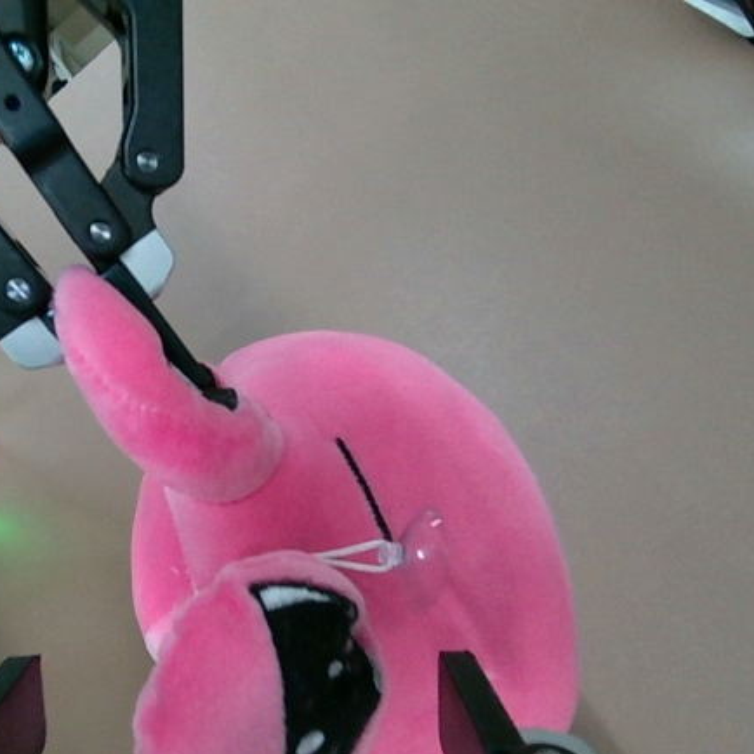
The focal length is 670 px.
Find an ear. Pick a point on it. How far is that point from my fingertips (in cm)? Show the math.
Where the fingertips would meet: at (241, 664), depth ≈ 16.4 cm
Ear: at (214, 452), depth ≈ 18.4 cm
Forward = object depth − fingertip depth = 18.4 − 16.4 = 2.0 cm
Right of the fingertips ≈ -0.9 cm
Down from the fingertips ≈ -5.1 cm
Distance = √(forward² + right² + down²) = √(2.0² + (-0.9)² + (-5.1)²) = 5.6 cm
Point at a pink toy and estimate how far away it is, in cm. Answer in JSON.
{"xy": [287, 699], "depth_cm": 16.4}
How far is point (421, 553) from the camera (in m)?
0.207
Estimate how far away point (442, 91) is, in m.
0.752
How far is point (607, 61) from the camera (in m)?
0.663
